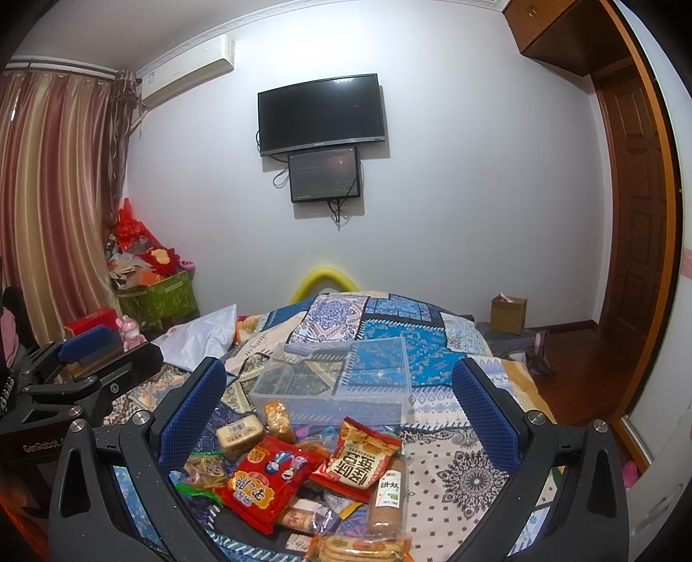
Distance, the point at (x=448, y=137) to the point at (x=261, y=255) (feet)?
about 4.5 feet
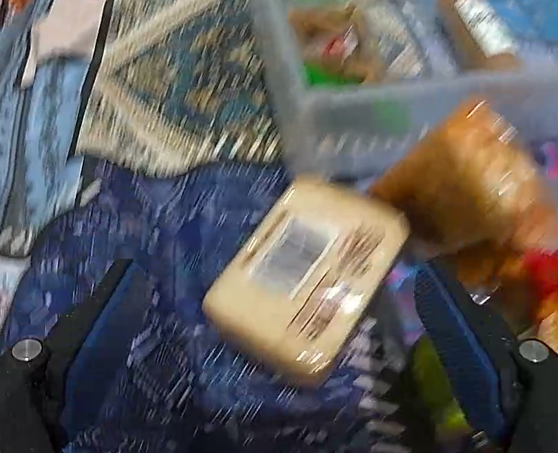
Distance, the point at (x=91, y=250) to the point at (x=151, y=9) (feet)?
about 0.7 feet
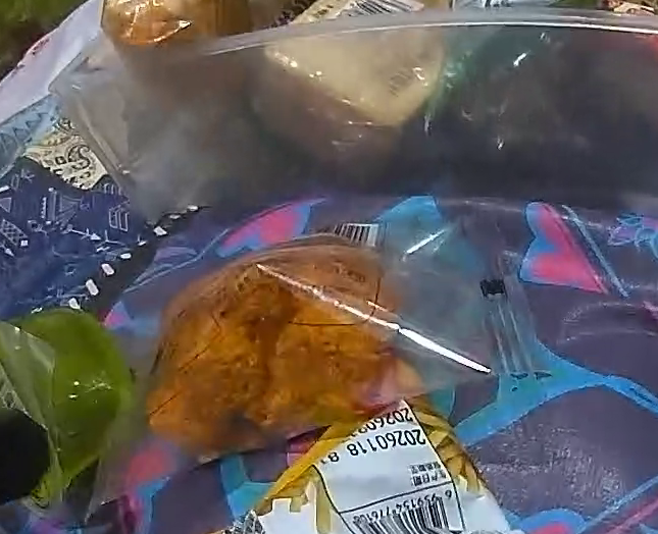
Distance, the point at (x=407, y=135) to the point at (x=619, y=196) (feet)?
about 0.2 feet
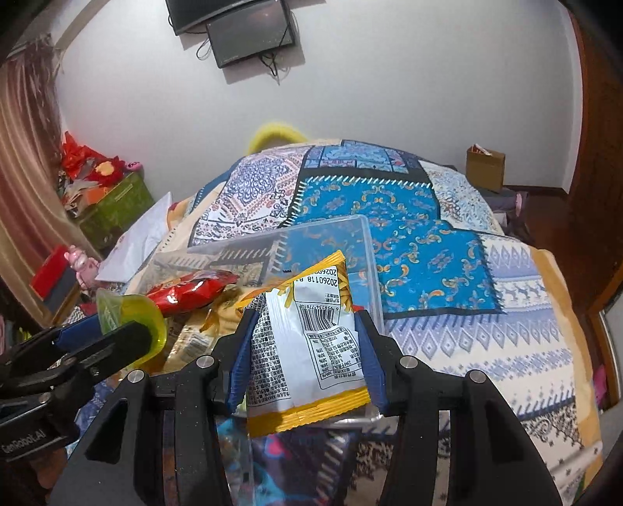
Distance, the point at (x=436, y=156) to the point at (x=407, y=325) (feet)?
about 4.2 feet
